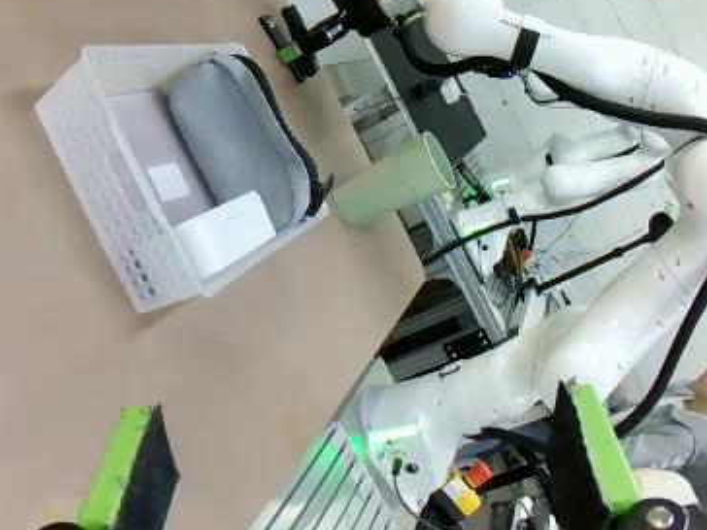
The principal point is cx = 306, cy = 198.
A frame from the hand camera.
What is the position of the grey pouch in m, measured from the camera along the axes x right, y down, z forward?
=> (-0.063, -0.050, 0.701)
